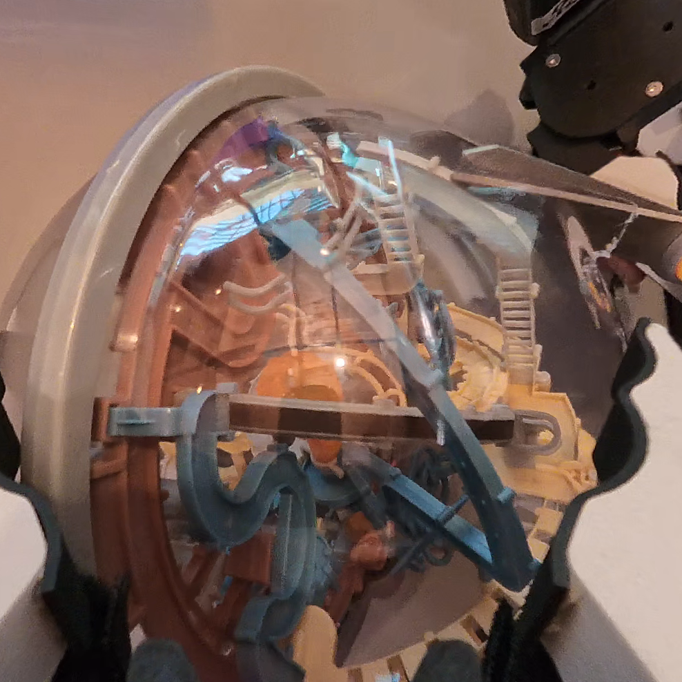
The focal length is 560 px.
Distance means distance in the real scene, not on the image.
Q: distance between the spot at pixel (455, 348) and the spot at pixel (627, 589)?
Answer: 3.0 inches
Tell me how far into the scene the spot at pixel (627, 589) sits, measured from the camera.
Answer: 2.6 inches
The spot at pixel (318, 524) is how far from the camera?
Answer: 4.8 inches
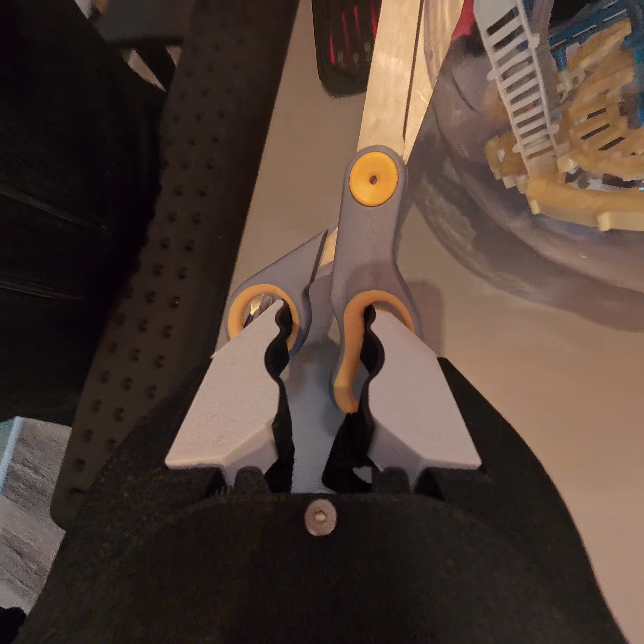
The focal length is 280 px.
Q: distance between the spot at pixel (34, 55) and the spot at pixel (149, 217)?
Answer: 3.7 inches
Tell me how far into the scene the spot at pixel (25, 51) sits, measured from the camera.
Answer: 5.9 inches
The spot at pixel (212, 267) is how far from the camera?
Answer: 8.0 inches
